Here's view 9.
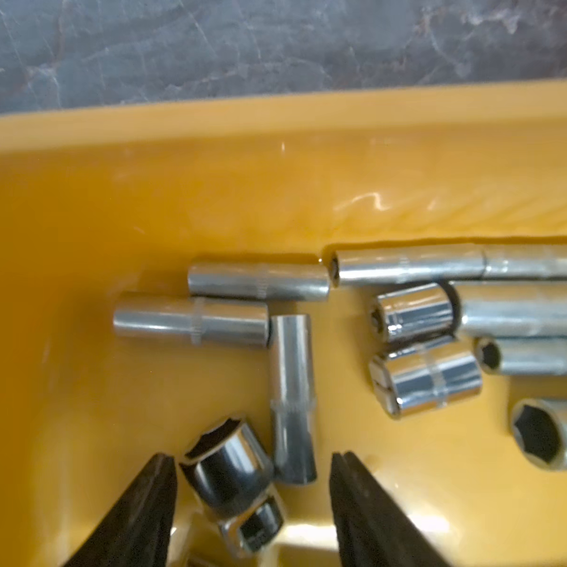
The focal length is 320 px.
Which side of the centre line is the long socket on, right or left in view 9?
left
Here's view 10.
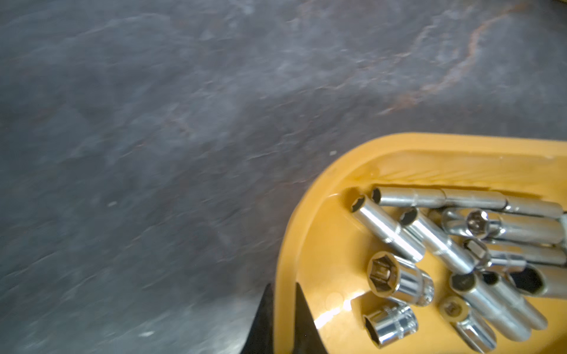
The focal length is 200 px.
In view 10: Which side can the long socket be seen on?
right
